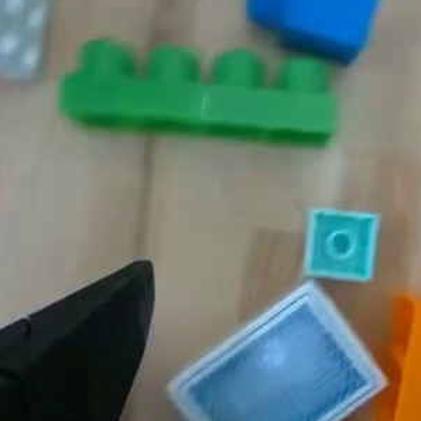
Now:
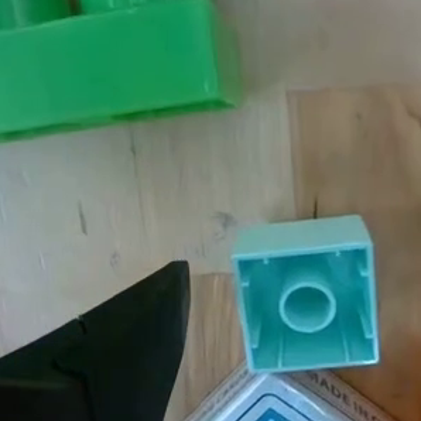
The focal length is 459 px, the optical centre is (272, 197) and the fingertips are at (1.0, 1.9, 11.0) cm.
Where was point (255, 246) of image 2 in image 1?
[322, 209]
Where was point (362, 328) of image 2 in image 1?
[364, 263]
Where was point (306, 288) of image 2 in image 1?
[340, 237]
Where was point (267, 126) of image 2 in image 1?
[335, 161]
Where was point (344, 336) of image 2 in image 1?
[353, 266]
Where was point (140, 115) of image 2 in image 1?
[284, 139]
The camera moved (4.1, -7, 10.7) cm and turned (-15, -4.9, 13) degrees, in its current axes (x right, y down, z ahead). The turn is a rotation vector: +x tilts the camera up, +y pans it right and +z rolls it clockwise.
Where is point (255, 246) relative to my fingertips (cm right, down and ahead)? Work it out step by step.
Same point in image 1: (322, 209)
Lens distortion: small
Corrected for the turn = (322, 209) rotated by (15, 4.9, -13) degrees = (352, 70)
Disparity in y = 70 − 246 = -176 px
Pixels from centre = 70 − 197 = -127 px
Depth = (focal length × move down − pixels from centre × move ahead) ÷ disparity = (459 × (-7) − (-127) × 10.7) ÷ (-176) = (-3213 − (-1358.9)) ÷ (-176) = -1854.1 ÷ (-176) = 10.5 cm
Right of the camera = (x − centre x) × depth ÷ focal length = (255 − 272) × 10.5 ÷ 459 = -0.4 cm
Down from the camera = (y − centre y) × depth ÷ focal length = (246 − 197) × 10.5 ÷ 459 = 1.1 cm
Offset = (right, down, depth) − fingertips = (-0.4, 1.1, 10.5) − (1.0, 1.9, 11.0) = (-1.4, -0.8, -0.5) cm
Between the fingers? yes
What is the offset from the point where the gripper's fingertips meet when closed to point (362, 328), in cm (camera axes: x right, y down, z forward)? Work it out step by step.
Same point in image 1: (364, 263)
Lens distortion: small
Corrected for the turn = (364, 263) rotated by (15, 4.9, -13) degrees = (405, 116)
Disparity in y = 116 − 328 = -212 px
Pixels from centre = 116 − 197 = -81 px
Depth = (focal length × move down − pixels from centre × move ahead) ÷ disparity = (459 × (-7) − (-81) × 10.7) ÷ (-212) = (-3213 − (-866.7)) ÷ (-212) = -2346.3 ÷ (-212) = 11.1 cm
Right of the camera = (x − centre x) × depth ÷ focal length = (362 − 272) × 11.1 ÷ 459 = 2.2 cm
Down from the camera = (y − centre y) × depth ÷ focal length = (328 − 197) × 11.1 ÷ 459 = 3.2 cm
Offset = (right, down, depth) − fingertips = (2.2, 3.2, 11.1) − (1.0, 1.9, 11.0) = (1.2, 1.3, 0.1) cm
Between the fingers? maybe
